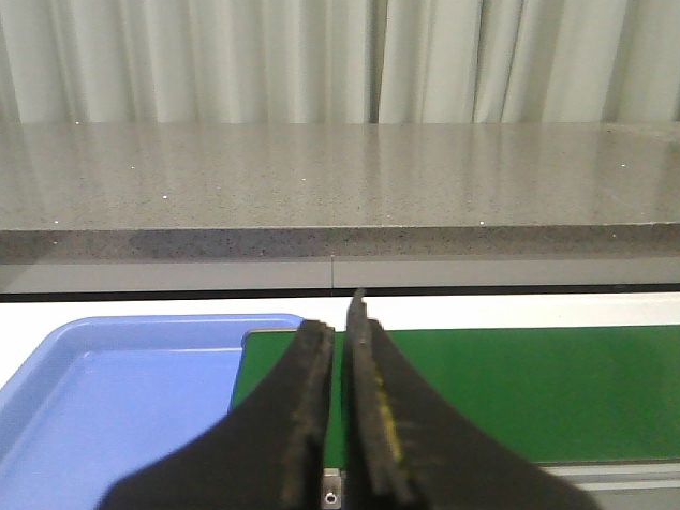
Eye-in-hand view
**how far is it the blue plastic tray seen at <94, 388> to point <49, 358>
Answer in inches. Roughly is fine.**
The distance is about 2 in.

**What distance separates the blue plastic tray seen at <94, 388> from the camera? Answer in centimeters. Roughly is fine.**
Close to 50 cm.

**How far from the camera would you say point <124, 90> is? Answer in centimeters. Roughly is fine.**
Approximately 113 cm.

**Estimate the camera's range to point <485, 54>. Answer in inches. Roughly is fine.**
About 44 in.

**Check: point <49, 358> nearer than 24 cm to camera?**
Nope

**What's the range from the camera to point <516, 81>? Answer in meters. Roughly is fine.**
Point <516, 81> sits about 1.13 m away.

